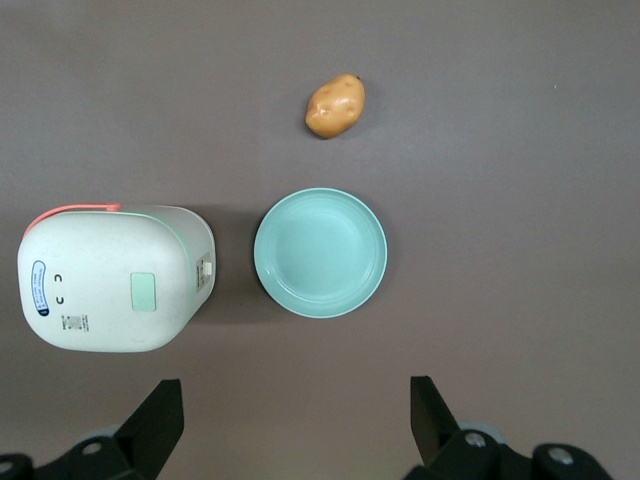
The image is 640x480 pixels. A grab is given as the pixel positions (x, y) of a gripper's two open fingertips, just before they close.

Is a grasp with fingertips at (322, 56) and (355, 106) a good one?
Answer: No

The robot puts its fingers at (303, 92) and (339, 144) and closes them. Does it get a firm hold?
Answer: Yes

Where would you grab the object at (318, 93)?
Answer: [[319, 80], [352, 135]]

